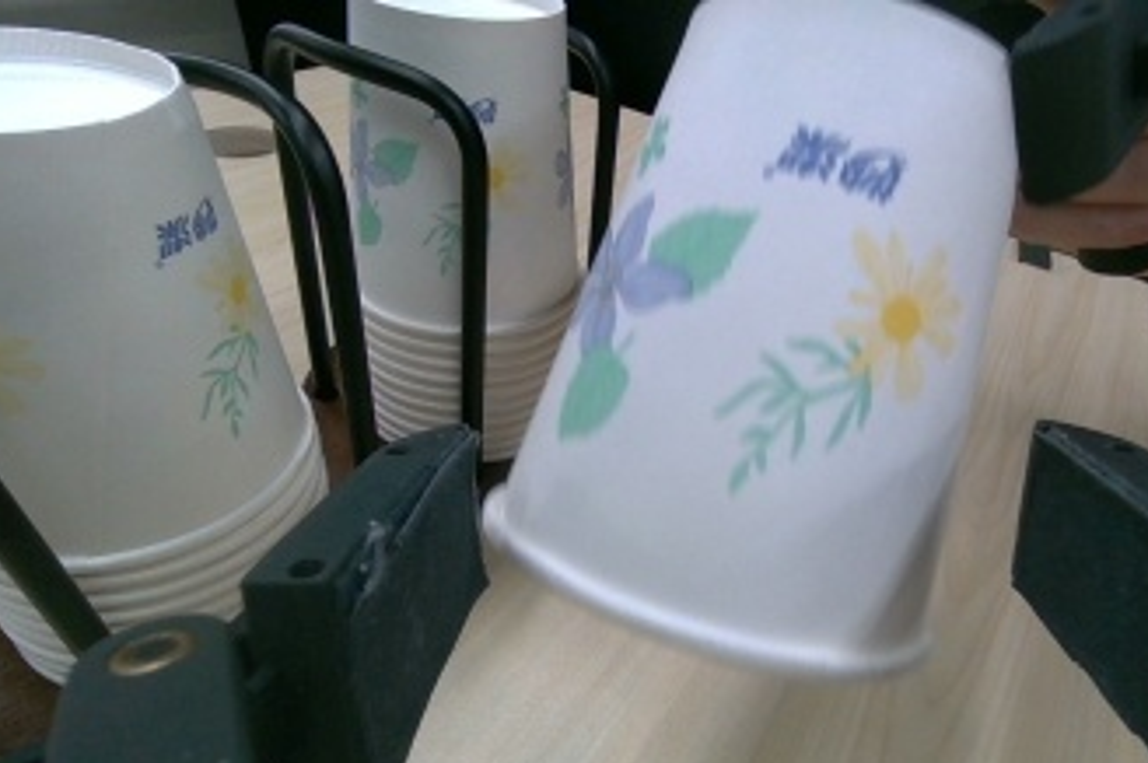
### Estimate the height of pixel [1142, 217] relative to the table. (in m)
0.125

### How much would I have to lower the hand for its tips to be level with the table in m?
0.111

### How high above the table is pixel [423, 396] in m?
0.038

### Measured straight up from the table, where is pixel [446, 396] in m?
0.040

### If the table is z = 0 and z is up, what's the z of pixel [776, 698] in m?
0.000

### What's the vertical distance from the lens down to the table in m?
0.186

